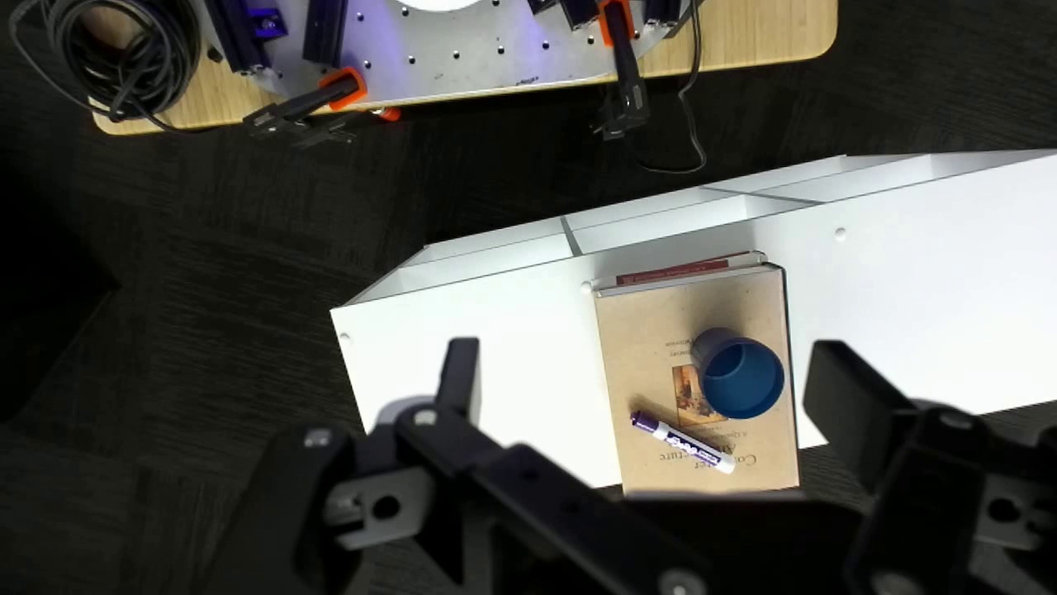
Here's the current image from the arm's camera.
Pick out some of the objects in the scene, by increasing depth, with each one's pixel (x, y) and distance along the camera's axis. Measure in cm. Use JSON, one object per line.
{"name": "coiled black cable", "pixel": [144, 78], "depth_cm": 52.9}
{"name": "black orange clamp", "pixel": [625, 107], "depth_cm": 53.2}
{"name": "black orange clamp", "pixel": [343, 87], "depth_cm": 53.3}
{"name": "metal plate", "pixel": [402, 53], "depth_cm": 54.0}
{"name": "blue cup", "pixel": [740, 377], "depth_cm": 61.6}
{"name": "beige book", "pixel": [646, 336], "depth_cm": 63.0}
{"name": "purple dry-erase marker", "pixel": [722, 462], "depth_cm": 63.9}
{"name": "white shelf unit", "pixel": [933, 268], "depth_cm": 70.9}

